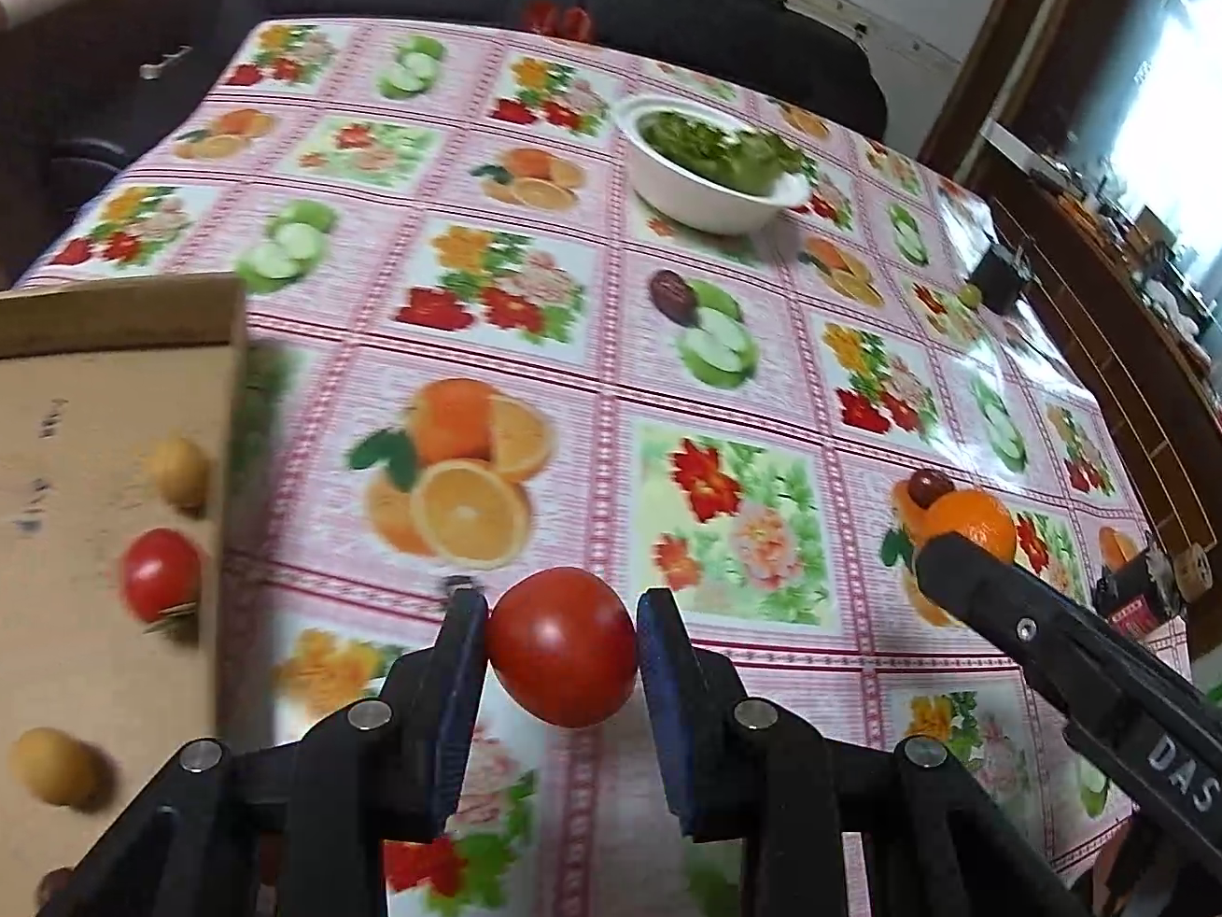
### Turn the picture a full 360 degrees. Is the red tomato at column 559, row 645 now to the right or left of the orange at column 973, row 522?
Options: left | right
left

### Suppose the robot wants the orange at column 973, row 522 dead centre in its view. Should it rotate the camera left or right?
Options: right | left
right

